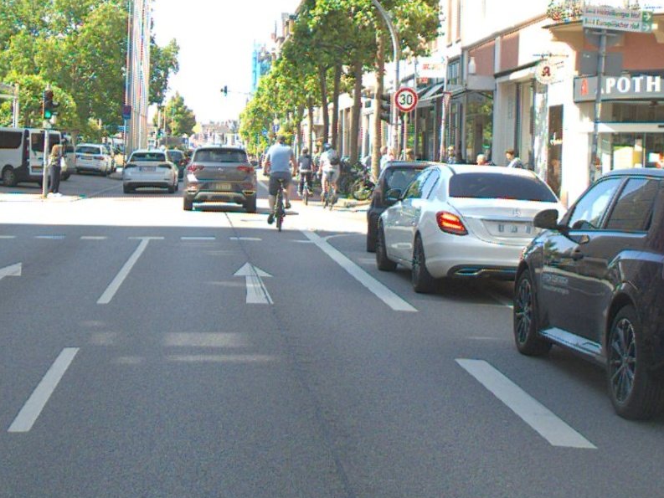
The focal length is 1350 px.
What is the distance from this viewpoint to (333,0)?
41925 mm

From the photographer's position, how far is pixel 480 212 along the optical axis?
14746 millimetres

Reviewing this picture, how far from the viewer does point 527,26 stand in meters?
44.2

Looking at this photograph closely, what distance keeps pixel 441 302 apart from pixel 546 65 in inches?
1007

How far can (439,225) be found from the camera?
1497 cm

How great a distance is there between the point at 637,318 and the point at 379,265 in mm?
10606

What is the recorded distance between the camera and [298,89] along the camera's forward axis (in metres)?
76.8

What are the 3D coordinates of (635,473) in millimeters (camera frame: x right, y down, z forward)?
(1494, 1049, 6897)

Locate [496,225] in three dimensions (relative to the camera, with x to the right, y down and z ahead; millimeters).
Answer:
(1748, -243, 14545)

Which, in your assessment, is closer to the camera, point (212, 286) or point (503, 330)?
point (503, 330)

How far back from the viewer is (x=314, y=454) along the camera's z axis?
6874 mm

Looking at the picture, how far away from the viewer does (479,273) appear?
48.3 ft

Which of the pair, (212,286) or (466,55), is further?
(466,55)

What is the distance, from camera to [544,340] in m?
10.8

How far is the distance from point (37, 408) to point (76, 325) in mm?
3710

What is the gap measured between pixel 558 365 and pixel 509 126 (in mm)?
37690

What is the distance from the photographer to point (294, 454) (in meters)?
6.94

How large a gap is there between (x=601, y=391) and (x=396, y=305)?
4645mm

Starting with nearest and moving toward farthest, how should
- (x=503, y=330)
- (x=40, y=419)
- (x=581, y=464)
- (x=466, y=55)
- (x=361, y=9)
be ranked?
(x=581, y=464) → (x=40, y=419) → (x=503, y=330) → (x=361, y=9) → (x=466, y=55)

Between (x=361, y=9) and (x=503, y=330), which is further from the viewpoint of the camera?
(x=361, y=9)

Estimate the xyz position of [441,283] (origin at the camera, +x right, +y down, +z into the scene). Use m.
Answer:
(1.33, 0.40, 16.68)

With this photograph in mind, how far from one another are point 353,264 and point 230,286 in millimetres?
3967

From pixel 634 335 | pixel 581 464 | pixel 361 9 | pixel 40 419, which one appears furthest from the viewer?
pixel 361 9
